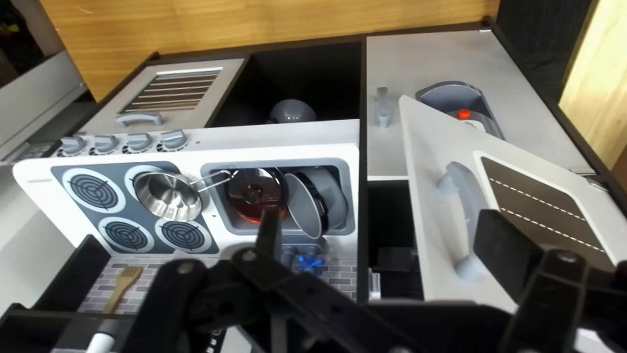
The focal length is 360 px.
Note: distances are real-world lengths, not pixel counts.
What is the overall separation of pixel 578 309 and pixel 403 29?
0.943 metres

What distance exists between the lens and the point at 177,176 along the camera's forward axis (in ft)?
2.054

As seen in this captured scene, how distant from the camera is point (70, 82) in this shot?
1.315m

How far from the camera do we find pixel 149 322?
0.086m

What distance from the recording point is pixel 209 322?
114mm

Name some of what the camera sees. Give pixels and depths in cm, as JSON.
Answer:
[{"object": "metal pan", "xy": [169, 196], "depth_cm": 66.5}]

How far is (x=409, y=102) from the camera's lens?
14.80 inches

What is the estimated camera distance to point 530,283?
0.315ft

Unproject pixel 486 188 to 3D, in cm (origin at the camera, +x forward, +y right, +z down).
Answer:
(31.5, 15.2, 0.9)

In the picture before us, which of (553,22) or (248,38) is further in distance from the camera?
(553,22)

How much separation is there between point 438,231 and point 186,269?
0.185 metres

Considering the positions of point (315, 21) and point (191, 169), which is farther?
point (315, 21)

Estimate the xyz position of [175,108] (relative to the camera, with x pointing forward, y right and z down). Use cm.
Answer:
(79.9, -30.6, -15.6)

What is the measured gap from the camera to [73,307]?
2.401 feet

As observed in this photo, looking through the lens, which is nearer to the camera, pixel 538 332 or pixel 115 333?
pixel 538 332

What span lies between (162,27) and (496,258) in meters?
1.091

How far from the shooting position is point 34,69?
46.11 inches
